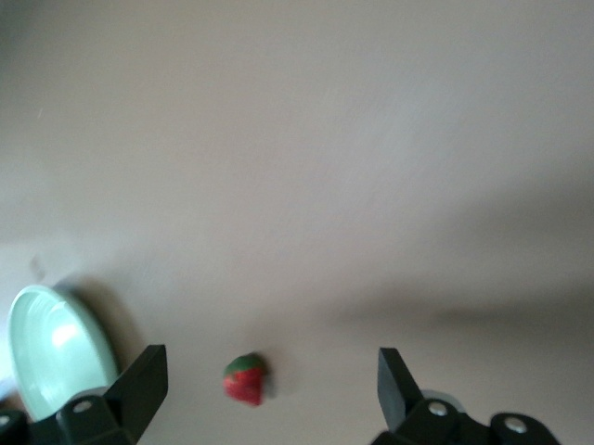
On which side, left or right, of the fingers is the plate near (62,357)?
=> Left.
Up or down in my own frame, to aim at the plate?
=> Down.
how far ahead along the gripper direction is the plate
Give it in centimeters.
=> 26.8cm.
